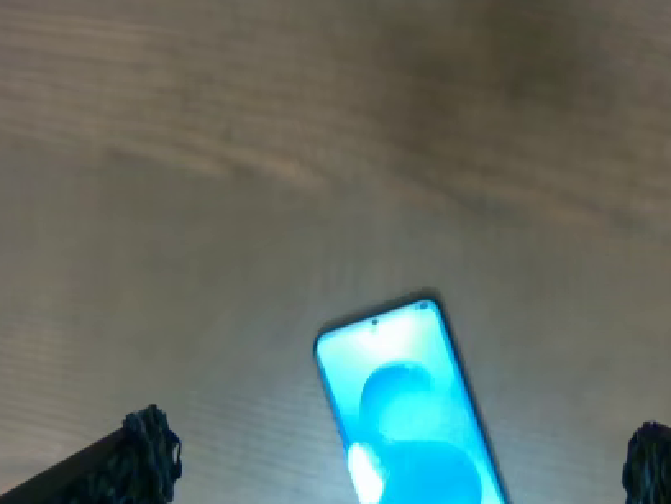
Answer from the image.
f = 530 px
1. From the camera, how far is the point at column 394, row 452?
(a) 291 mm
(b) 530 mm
(a) 291 mm
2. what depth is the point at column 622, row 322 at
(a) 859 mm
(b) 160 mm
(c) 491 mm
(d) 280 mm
(d) 280 mm
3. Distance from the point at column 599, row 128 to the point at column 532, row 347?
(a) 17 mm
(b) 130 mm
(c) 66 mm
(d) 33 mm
(b) 130 mm
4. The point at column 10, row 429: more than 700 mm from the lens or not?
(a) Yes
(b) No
(b) No
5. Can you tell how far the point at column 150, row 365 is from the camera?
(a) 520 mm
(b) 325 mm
(b) 325 mm
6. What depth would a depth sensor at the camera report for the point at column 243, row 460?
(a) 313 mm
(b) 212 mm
(a) 313 mm
